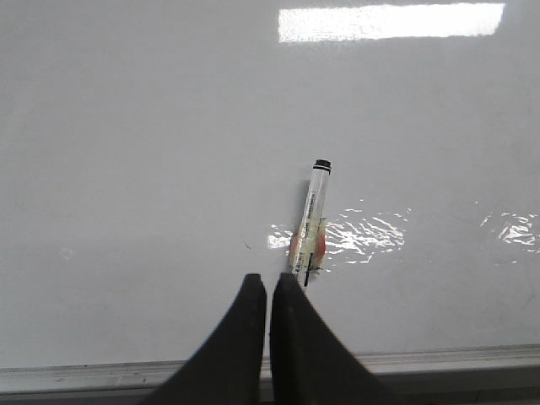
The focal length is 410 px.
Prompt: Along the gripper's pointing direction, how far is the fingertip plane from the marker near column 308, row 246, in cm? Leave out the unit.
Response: 21.0

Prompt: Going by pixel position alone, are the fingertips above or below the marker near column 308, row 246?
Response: below

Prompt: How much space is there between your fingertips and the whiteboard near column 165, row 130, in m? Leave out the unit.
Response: 0.289

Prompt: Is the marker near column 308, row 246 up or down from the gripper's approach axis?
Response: down

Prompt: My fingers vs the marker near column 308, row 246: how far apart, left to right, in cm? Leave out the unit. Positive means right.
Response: 3.5

